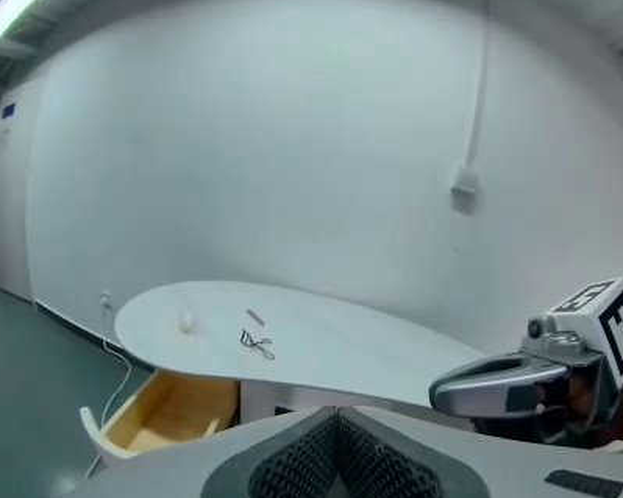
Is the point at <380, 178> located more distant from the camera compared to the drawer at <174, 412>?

yes

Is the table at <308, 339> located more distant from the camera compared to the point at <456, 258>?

no

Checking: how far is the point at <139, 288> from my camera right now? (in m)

1.131 m

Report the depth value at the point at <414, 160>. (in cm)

85.5 cm

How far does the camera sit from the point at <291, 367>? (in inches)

18.3 in

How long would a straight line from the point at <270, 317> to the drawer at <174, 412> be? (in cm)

38.8 cm

